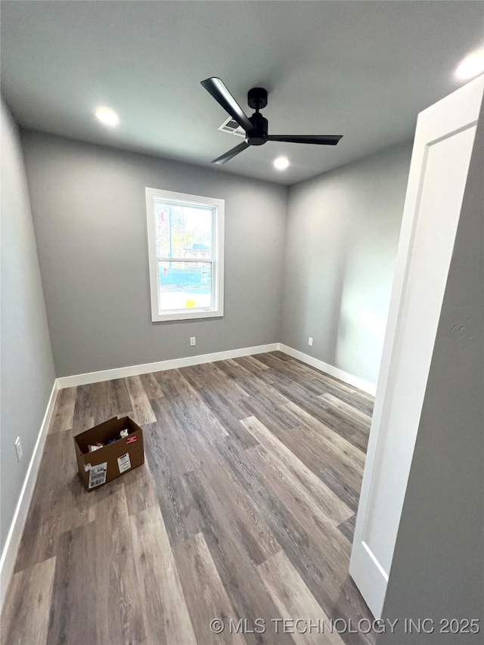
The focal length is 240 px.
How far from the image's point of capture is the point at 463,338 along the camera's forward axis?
0.37m

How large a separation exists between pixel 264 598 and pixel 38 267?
3068 mm

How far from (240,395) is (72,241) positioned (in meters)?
2.43

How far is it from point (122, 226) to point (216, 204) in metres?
1.21

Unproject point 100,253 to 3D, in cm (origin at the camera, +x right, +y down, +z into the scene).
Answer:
(-158, -77, 271)

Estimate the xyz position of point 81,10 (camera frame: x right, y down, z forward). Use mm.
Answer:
(-780, -1512, 1179)

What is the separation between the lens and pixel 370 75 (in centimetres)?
153

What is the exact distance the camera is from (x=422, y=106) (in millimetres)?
1802

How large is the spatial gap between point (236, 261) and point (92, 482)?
2873 mm

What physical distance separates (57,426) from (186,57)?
9.40 ft

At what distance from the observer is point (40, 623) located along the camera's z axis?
37.0 inches

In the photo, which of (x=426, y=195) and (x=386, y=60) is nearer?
(x=426, y=195)

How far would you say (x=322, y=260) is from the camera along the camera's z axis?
3.31m

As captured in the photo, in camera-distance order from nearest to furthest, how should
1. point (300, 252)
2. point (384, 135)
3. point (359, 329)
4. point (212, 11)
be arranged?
1. point (212, 11)
2. point (384, 135)
3. point (359, 329)
4. point (300, 252)

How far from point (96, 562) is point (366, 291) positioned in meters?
3.09

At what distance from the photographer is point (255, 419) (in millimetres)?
2275

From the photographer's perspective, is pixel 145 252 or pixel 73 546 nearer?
pixel 73 546

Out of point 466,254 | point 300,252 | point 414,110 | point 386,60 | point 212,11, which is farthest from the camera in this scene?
point 300,252

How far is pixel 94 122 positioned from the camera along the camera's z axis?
210 cm

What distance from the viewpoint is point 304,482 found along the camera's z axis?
1.60 m

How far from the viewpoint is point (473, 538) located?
35 cm

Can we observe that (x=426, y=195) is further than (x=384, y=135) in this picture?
No

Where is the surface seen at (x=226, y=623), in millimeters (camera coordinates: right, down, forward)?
(-61, 1183, 955)
